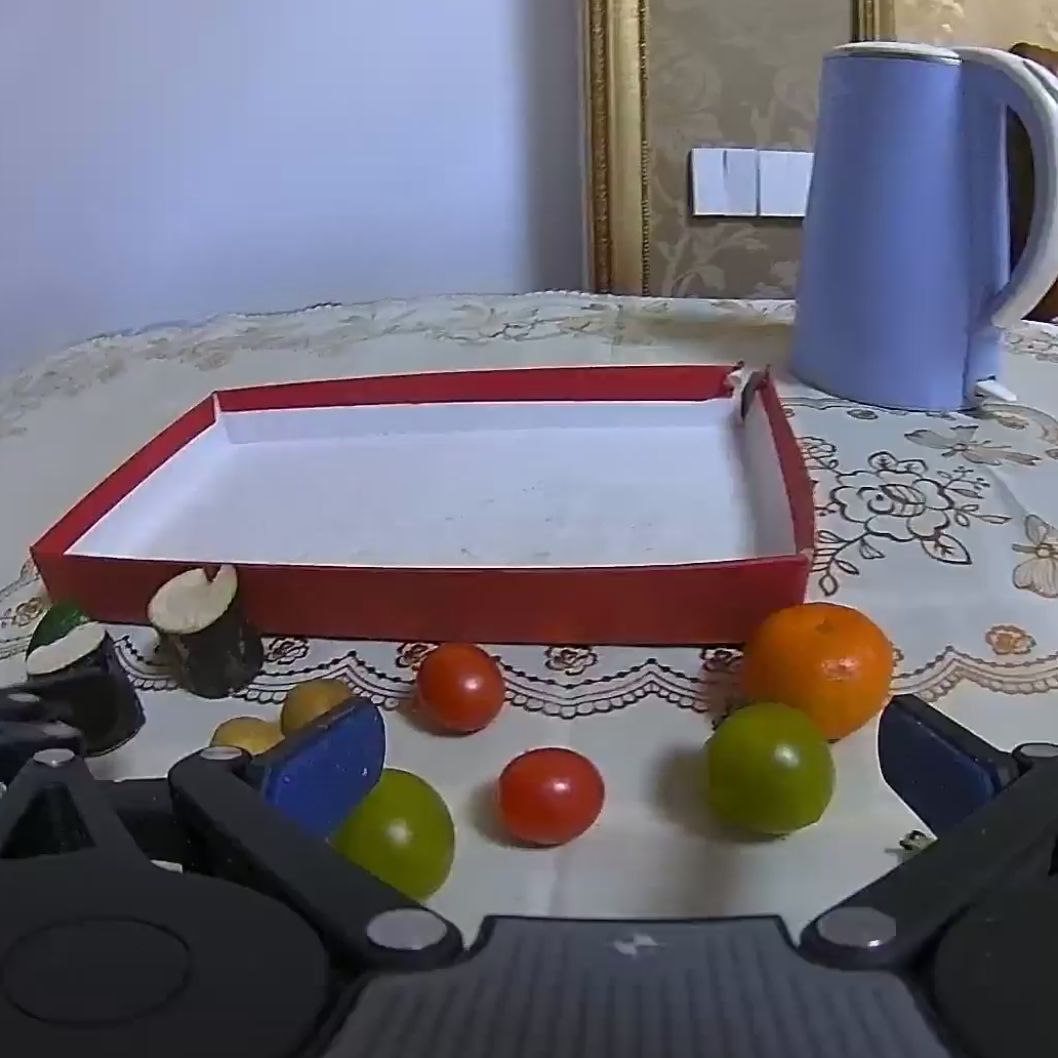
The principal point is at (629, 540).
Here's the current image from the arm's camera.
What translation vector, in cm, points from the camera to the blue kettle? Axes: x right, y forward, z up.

(16.4, 42.5, 13.5)

